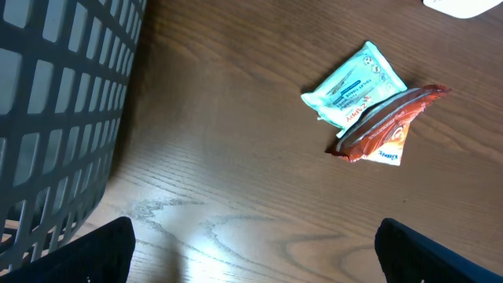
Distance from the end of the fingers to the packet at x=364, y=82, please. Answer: Around 30.7 cm
